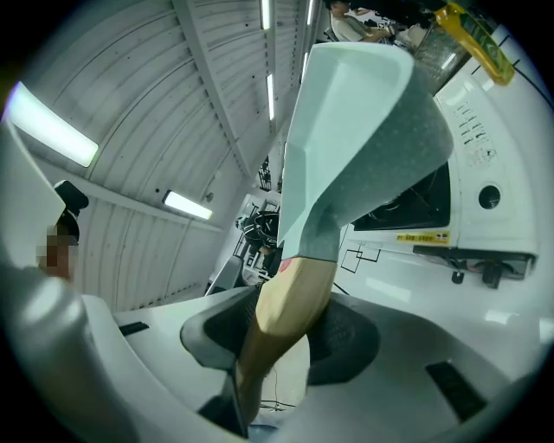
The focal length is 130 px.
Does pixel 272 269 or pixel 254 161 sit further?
pixel 254 161

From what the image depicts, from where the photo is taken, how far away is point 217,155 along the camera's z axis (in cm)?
268.0

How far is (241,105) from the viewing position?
8.078 feet

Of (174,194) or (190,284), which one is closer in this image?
(174,194)

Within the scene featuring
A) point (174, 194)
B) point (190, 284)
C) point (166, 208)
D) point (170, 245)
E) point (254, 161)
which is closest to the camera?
point (174, 194)

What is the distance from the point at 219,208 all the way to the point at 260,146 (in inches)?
114.14

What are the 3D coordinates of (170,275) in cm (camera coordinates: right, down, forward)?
(-255.6, 124.3, 247.6)

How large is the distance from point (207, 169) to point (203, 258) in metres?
2.87

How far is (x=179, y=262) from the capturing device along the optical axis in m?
2.76

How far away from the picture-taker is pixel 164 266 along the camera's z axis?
7.492 ft

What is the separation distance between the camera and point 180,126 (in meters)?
1.47

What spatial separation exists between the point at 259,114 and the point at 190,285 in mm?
5863

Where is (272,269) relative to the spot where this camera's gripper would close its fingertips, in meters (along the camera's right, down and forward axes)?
(-0.121, 0.928, 2.583)

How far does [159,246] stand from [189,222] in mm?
763

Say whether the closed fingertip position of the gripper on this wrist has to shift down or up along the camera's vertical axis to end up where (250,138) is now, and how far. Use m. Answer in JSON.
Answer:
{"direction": "up", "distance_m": 2.747}

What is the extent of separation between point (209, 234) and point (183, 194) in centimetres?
183.9

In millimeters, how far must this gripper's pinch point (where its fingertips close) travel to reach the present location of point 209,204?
3629

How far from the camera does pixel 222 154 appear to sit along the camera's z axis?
110.83 inches

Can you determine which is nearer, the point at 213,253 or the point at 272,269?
the point at 272,269

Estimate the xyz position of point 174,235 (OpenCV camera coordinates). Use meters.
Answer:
(-2.220, 0.263, 2.361)

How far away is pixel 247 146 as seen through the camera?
369.6cm

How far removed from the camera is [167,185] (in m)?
1.77

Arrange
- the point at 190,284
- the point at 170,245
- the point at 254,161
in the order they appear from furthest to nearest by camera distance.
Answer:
the point at 254,161 > the point at 190,284 > the point at 170,245

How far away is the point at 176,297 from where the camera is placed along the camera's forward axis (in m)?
2.75

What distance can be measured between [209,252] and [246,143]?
12.357 feet

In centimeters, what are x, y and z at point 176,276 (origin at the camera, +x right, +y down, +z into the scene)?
(-265.2, 137.8, 275.1)
